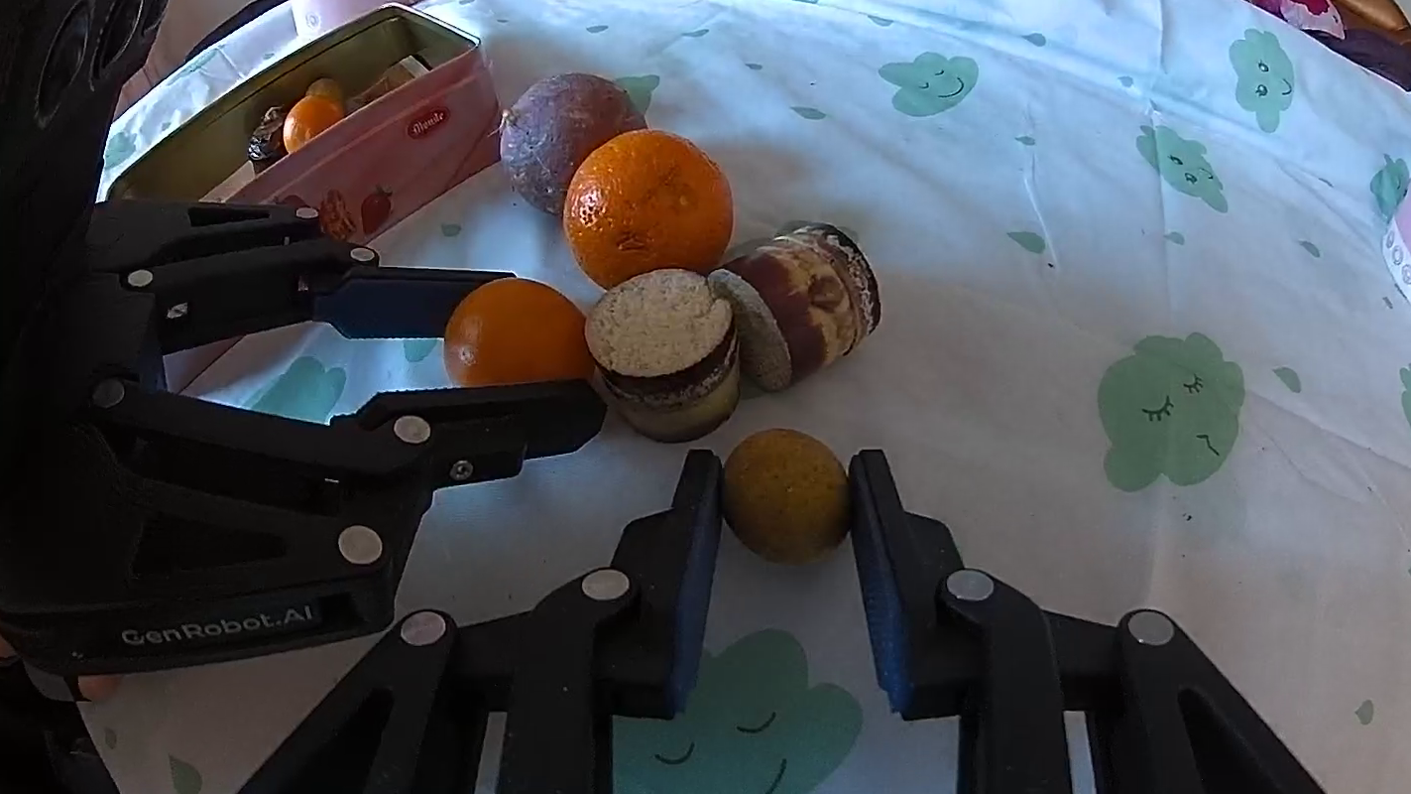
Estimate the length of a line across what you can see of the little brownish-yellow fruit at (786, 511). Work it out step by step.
True size ≈ 2.6 cm
Opposite edges: (786, 429), (786, 564)
Size in the image = 564 - 429 = 135 px
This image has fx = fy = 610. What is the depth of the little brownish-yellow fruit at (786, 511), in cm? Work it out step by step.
Distance = focal length × true size / size in the image = 610 × 2.6 / 135 = 11.7 cm
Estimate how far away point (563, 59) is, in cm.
28.5
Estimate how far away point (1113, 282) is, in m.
0.179
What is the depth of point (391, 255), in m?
0.186
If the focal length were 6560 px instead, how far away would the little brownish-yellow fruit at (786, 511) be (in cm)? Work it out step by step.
Distance = focal length × true size / size in the image = 6560 × 2.6 / 135 = 126.3 cm
